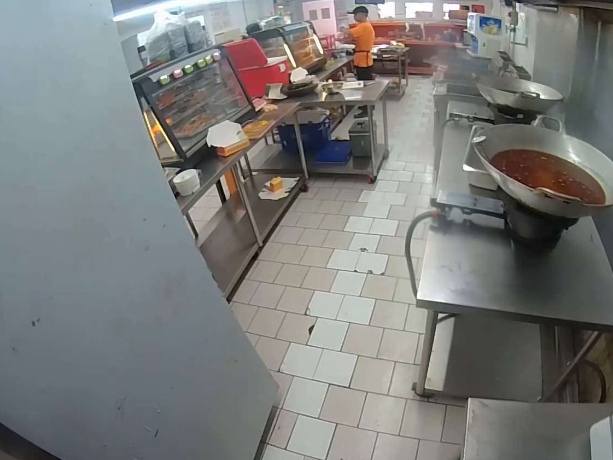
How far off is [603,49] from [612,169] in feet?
2.827

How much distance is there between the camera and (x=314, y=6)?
15.018 ft

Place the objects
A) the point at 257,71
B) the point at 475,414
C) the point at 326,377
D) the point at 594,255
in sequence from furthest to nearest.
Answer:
the point at 257,71 > the point at 326,377 > the point at 594,255 > the point at 475,414

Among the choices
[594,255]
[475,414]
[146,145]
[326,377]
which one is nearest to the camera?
[475,414]

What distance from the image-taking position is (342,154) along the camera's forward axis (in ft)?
8.855

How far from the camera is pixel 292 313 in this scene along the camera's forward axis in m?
1.868

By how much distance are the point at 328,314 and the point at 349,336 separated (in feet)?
0.604

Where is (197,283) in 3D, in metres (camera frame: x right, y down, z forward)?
(-0.321, 0.144, 0.935)

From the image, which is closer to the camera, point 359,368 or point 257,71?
point 359,368

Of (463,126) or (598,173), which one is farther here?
(463,126)

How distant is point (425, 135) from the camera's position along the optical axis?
3081 mm

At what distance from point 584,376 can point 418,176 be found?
6.495 ft

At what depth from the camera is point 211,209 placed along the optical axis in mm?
2580

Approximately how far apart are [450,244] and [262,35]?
2.821 m

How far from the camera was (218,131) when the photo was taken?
5.966 feet

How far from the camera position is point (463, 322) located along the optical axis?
139.0cm

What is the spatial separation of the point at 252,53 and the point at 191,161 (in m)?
1.256

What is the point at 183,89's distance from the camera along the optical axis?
1.833m

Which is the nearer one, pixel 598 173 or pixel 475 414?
pixel 475 414

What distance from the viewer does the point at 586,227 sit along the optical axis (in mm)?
939

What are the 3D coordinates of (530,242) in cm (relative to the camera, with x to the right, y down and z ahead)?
(74.9, 2.2, 95.5)

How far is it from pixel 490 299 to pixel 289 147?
246.7 cm

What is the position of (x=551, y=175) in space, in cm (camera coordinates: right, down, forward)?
(77.4, -21.0, 87.1)
